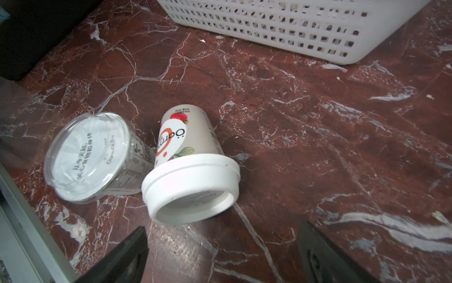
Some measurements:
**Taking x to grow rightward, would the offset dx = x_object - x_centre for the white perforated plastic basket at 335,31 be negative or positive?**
Positive

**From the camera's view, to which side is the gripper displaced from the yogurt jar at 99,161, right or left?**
Right

